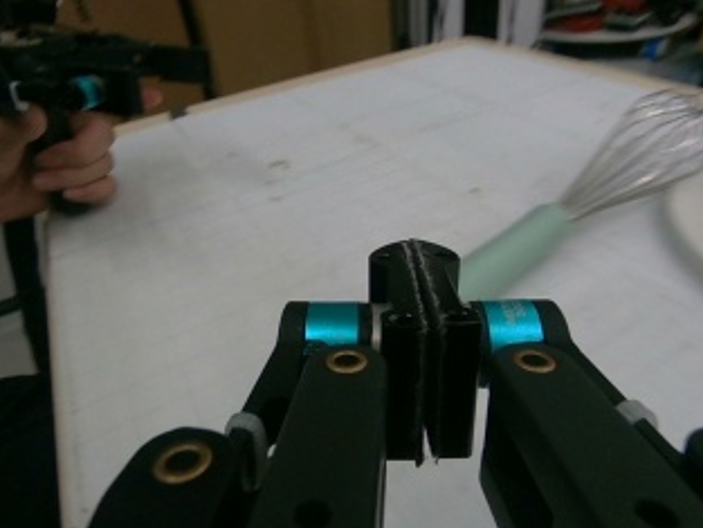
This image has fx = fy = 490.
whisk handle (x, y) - 513,250
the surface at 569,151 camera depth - 35.6 centimetres
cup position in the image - no cup in this image
